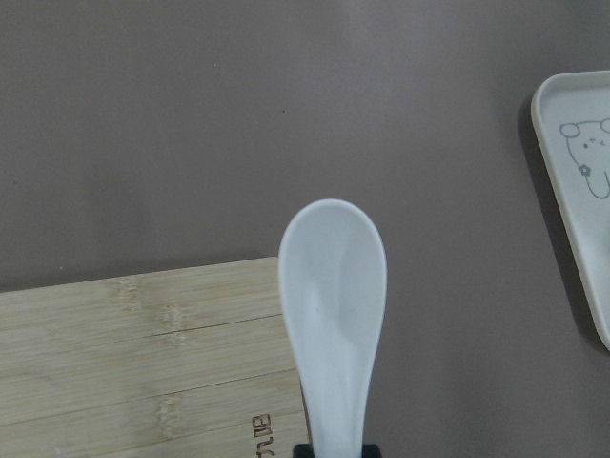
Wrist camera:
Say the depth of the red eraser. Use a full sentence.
I don't see a red eraser.
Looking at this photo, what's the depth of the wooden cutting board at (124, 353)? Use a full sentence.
The distance between the lens and the wooden cutting board at (124, 353) is 22.9 cm.
